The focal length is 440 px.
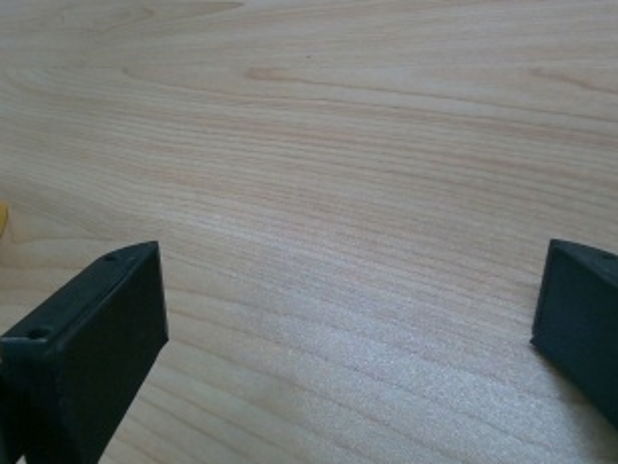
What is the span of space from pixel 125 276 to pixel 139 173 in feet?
0.390

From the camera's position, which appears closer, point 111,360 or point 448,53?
point 111,360

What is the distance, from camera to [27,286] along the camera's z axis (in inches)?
6.84

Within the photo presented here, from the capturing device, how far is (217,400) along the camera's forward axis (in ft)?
0.394

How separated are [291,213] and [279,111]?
52 millimetres

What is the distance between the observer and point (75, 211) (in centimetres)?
18.9

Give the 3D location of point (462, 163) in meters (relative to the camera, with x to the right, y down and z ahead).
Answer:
(0.047, -0.021, 0.132)

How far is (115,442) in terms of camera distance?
124 millimetres

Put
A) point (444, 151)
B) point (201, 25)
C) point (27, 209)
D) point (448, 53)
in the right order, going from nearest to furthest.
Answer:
point (444, 151) < point (448, 53) < point (27, 209) < point (201, 25)

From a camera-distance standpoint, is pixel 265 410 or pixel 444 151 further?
pixel 444 151

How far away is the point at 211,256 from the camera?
5.84 inches

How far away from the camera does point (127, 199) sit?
0.180m

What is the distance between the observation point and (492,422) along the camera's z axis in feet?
0.312

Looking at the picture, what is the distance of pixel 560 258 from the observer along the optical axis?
79 mm

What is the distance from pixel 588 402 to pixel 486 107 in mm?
90

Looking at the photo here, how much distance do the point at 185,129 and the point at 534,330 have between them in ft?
0.509

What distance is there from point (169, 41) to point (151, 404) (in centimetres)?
19.4

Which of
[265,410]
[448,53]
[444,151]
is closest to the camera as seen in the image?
[265,410]

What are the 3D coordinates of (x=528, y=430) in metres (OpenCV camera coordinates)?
(0.047, 0.042, 0.092)

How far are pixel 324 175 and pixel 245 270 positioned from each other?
0.135 ft

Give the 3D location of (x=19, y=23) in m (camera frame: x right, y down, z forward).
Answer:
(-0.236, -0.170, 0.354)

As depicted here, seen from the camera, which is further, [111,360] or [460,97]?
[460,97]

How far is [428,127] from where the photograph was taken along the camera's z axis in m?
0.143
